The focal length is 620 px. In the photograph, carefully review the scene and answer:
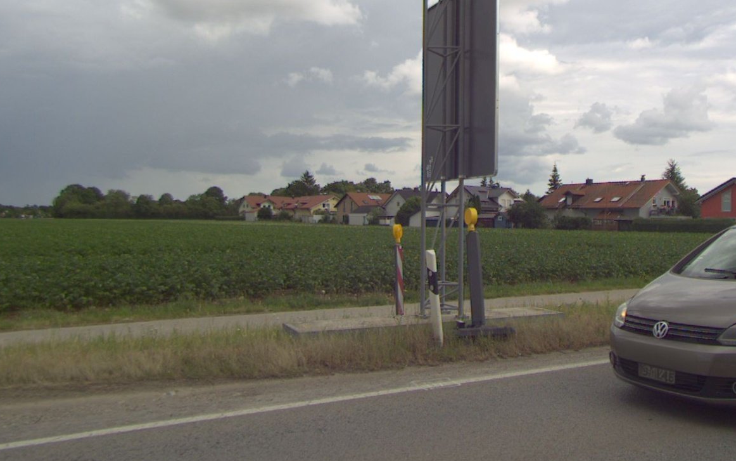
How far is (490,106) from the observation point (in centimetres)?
743

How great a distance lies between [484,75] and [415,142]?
4.00 feet

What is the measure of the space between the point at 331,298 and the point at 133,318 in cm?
381

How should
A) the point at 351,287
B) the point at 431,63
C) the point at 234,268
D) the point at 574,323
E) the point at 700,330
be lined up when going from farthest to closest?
1. the point at 351,287
2. the point at 234,268
3. the point at 431,63
4. the point at 574,323
5. the point at 700,330

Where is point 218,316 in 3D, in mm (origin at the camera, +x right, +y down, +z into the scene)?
(-2460, 1361, 10901)

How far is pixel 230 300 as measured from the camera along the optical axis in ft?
40.5

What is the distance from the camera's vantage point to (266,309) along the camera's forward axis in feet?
37.9

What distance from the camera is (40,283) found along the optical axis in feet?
39.8

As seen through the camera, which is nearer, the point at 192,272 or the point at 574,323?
the point at 574,323

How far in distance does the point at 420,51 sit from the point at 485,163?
2585mm

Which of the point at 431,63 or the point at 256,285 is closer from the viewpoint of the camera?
the point at 431,63

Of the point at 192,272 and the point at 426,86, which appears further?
the point at 192,272

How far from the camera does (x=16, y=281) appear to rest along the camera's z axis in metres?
11.8

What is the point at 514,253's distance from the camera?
675 inches

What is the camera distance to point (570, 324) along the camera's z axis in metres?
7.63

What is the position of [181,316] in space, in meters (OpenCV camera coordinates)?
(-3.04, 1.36, 10.87)

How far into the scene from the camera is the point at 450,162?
8.30m

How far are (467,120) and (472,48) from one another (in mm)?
902

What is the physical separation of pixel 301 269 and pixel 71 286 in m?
4.29

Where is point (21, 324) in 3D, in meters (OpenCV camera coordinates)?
(-5.25, 1.37, 10.34)

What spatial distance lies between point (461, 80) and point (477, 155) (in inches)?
41.2

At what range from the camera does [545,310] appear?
8287 mm

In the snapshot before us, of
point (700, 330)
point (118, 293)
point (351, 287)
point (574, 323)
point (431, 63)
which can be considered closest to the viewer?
point (700, 330)
